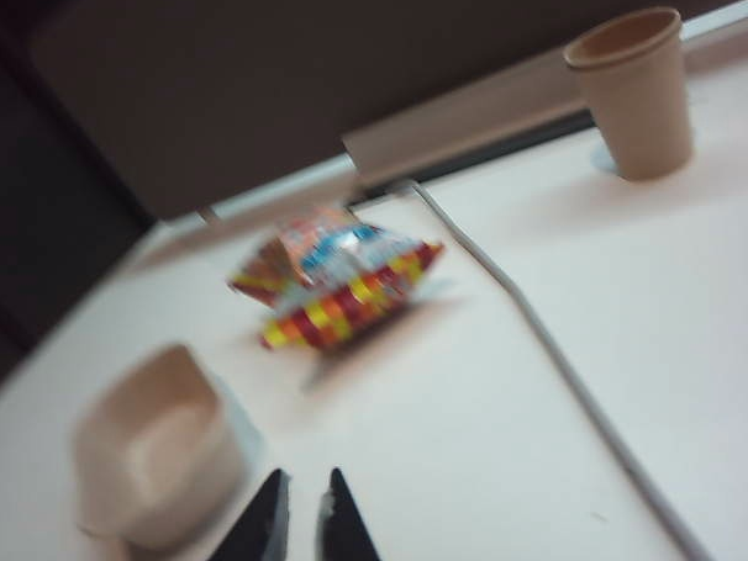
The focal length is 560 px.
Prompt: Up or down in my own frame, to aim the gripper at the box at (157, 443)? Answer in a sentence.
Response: In the tool frame, pointing straight at the box at (157, 443) requires the gripper to move down.

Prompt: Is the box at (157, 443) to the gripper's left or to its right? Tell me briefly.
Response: Left.

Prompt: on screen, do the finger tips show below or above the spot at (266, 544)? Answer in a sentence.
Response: The finger tips appear above the spot at (266, 544) in the photo.

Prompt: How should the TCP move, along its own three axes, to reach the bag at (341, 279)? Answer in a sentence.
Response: You'd move 1.0 centimetres left, 13.5 centimetres down and 26.9 centimetres forward.

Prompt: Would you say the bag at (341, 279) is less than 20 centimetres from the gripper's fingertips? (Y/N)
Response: N

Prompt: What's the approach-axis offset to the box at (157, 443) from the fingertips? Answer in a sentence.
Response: That'd be 25.2 centimetres.

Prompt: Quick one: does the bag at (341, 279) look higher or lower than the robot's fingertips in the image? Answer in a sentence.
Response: The bag at (341, 279) is higher in the image.

